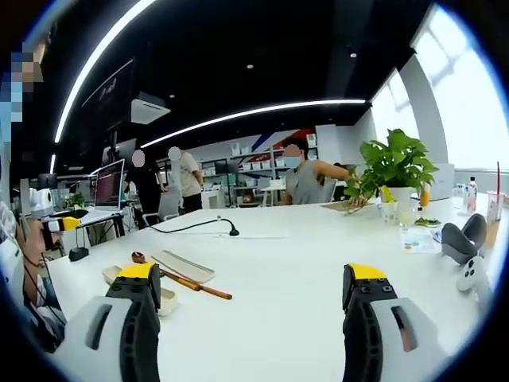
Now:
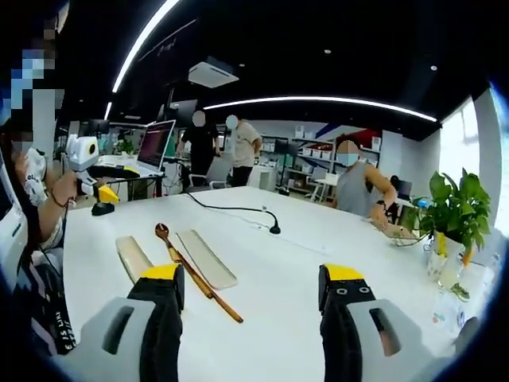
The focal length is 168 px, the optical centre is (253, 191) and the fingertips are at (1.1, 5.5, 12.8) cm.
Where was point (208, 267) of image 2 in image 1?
[188, 271]
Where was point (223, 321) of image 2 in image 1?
[214, 302]
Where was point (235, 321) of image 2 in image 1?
[225, 299]
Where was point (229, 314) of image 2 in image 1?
[218, 296]
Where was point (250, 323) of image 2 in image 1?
[238, 297]
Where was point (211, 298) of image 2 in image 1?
[199, 290]
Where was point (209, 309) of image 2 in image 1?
[199, 298]
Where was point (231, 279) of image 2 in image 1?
[209, 274]
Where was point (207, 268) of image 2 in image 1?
[187, 272]
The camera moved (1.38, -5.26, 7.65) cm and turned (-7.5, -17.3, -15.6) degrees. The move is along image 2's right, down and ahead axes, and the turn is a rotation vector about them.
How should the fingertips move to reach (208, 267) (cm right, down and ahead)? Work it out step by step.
In image 1: (188, 271)
Lens distortion: noticeable, but triangulation still works here
With the camera's turn undone = (188, 271) rotated by (7.5, 17.3, 15.6) degrees = (229, 229)
Parallax in y = 229 − 267 = -38 px
Pixels from centre = 229 − 191 = 38 px
Depth = (focal length × move down − pixels from centre × move ahead) ÷ parallax = (168 × (-5.26) − 38 × 7.65) ÷ (-38) = (-883.68 − 290.7) ÷ (-38) = -1174.38 ÷ (-38) = 30.9 cm
Right of the camera ≈ -9.0 cm
Down from the camera ≈ 15.7 cm
Offset = (right, down, depth) − fingertips = (-9.0, 15.7, 30.9) − (1.1, 5.5, 12.8) = (-10.1, 10.2, 18.1) cm
Between the fingers? no
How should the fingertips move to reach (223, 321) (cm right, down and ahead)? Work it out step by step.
In image 1: (214, 302)
Lens distortion: too large to triangulate
Estimated depth ≈ 19.0 cm
Right of the camera ≈ -4.3 cm
Down from the camera ≈ 19.2 cm
Offset = (right, down, depth) − fingertips = (-4.3, 19.2, 19.0) − (1.1, 5.5, 12.8) = (-5.4, 13.7, 6.2) cm
Between the fingers? no
